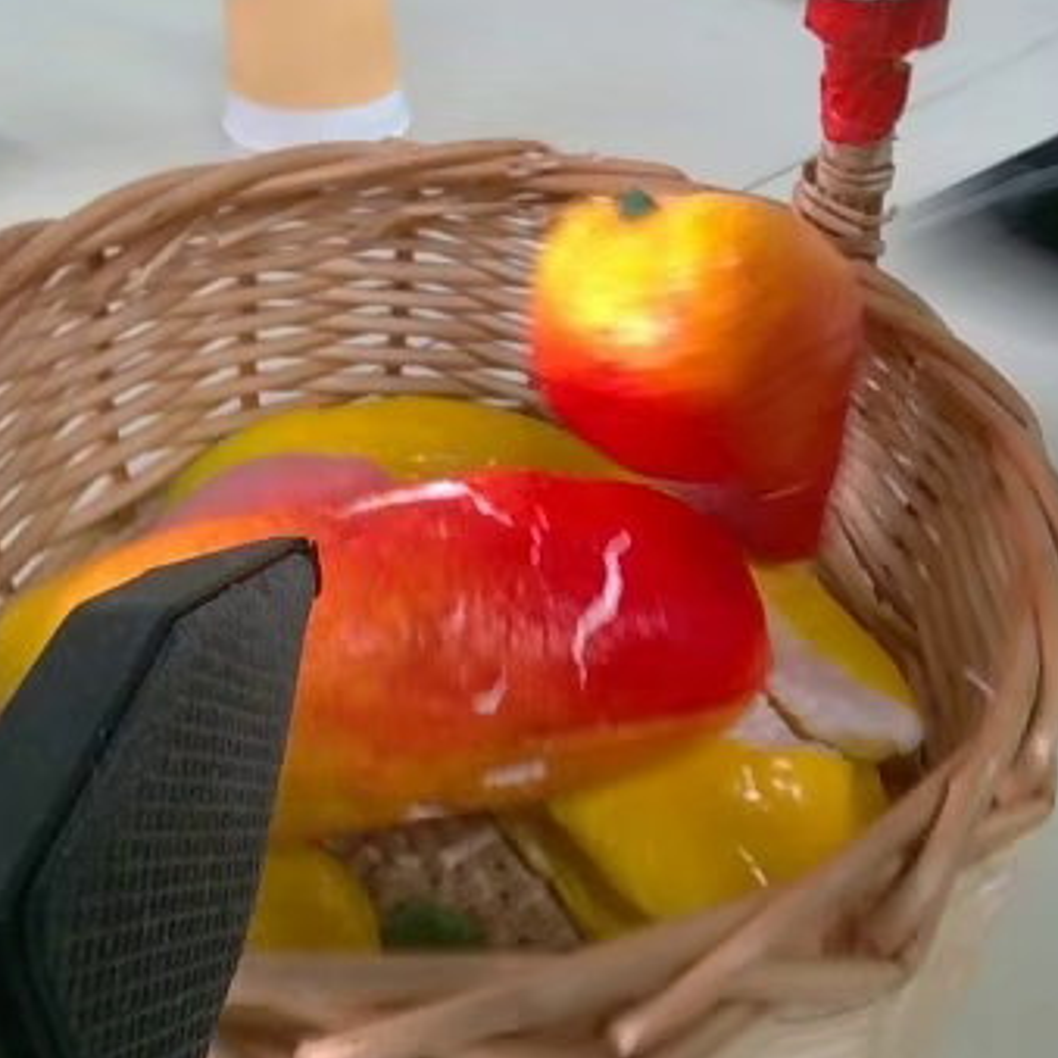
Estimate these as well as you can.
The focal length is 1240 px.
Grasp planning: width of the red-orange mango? 2 in.
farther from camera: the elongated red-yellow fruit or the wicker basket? The wicker basket.
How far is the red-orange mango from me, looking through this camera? 7 in.
